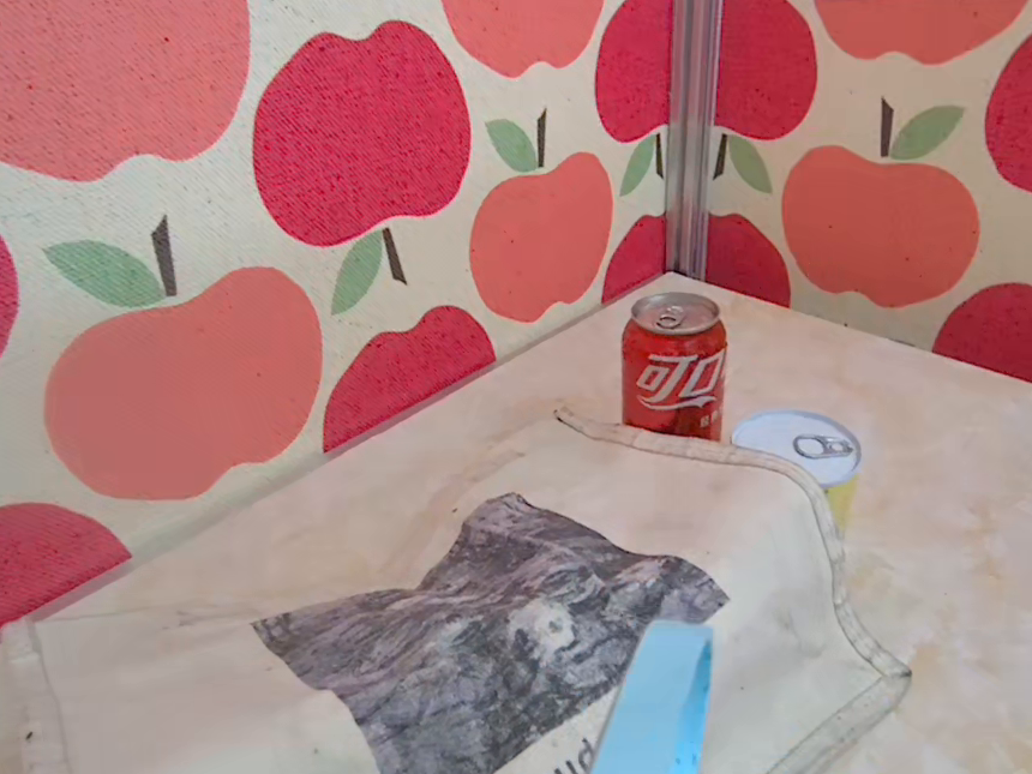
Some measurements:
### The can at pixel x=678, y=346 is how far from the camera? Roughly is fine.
47 centimetres

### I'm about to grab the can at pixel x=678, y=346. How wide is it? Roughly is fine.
6 centimetres

